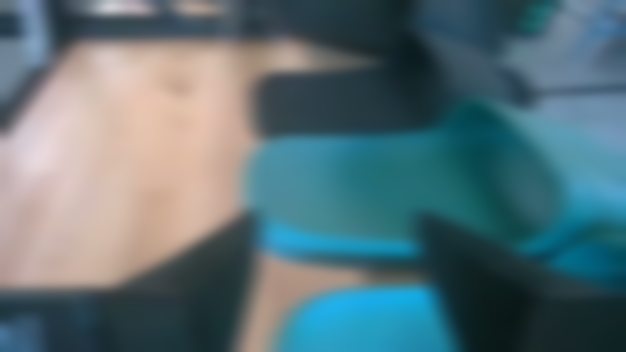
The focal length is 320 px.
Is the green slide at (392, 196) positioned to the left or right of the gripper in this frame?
right
